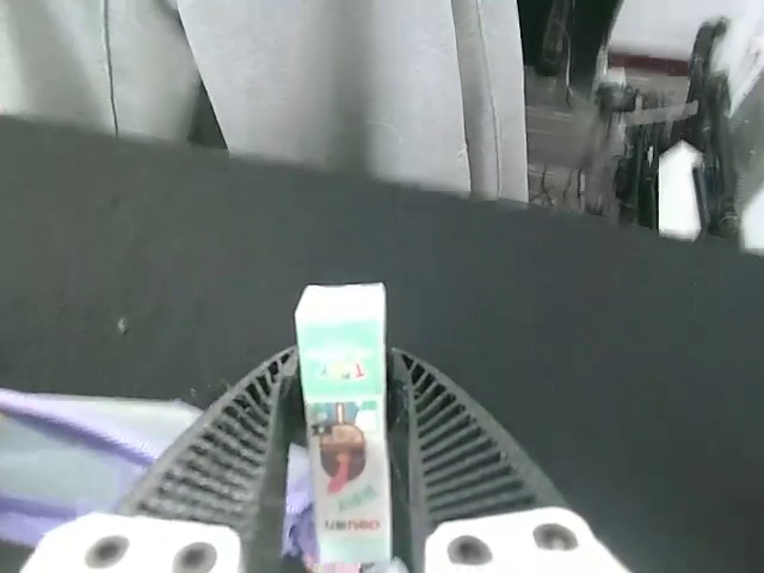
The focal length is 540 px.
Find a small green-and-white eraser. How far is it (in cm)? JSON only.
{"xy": [342, 316], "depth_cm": 11.7}
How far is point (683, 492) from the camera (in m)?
0.331
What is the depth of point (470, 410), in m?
0.105
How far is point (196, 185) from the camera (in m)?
0.481
